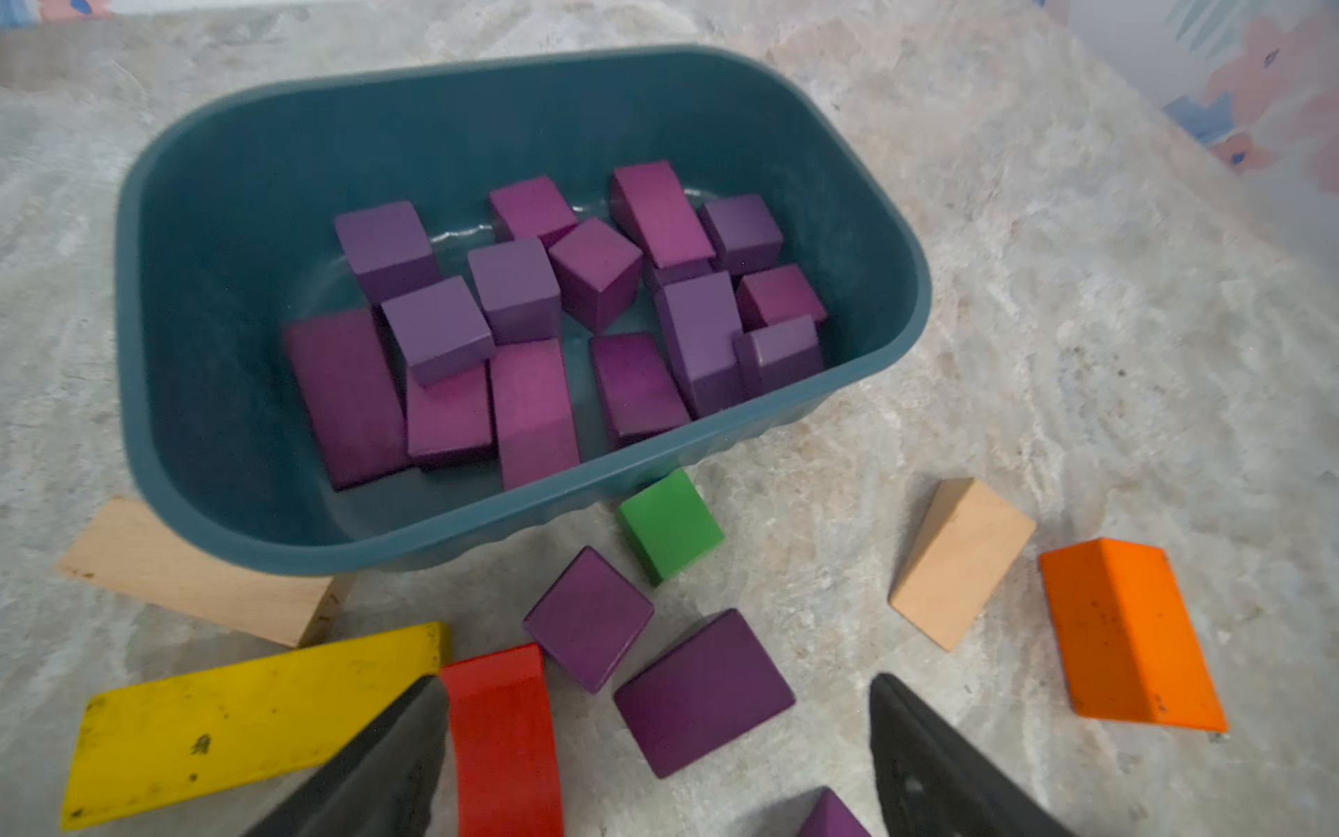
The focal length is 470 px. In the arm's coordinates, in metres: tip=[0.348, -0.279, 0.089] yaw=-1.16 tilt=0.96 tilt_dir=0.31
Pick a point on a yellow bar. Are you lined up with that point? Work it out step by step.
Yellow bar: pixel (188, 736)
Spot straight below the gripper: (631, 689)
Error right in the picture ~ -0.120 m
Error up in the picture ~ -0.010 m
Picture right, in the arm's axes = (cos(yaw), sin(yaw)) = (cos(-1.16), sin(-1.16)) = (0.399, -0.917)
Picture up, in the arm's axes = (-sin(yaw), cos(yaw)) = (0.917, 0.399)
Move = error right * picture right + error up * picture up = -0.120 * (0.399, -0.917) + (-0.010) * (0.917, 0.399) = (-0.057, 0.106) m
Target = tip + move = (0.348, -0.279) + (-0.057, 0.106) = (0.291, -0.173) m
Length of the move = sqrt((-0.057)**2 + 0.106**2) = 0.120 m
Lined up (within 0.02 m)? 0.120 >= 0.02, so no
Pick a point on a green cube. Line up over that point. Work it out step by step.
Green cube: pixel (667, 518)
Spot straight below the gripper: (631, 689)
Error right in the picture ~ 0.011 m
Error up in the picture ~ 0.052 m
Picture right, in the arm's axes = (cos(yaw), sin(yaw)) = (cos(-1.16), sin(-1.16)) = (0.399, -0.917)
Picture up, in the arm's axes = (-sin(yaw), cos(yaw)) = (0.917, 0.399)
Move = error right * picture right + error up * picture up = 0.011 * (0.399, -0.917) + 0.052 * (0.917, 0.399) = (0.052, 0.011) m
Target = tip + move = (0.348, -0.279) + (0.052, 0.011) = (0.400, -0.268) m
Length of the move = sqrt(0.052**2 + 0.011**2) = 0.053 m
Already lined up (within 0.02 m)? 0.053 >= 0.02, so no
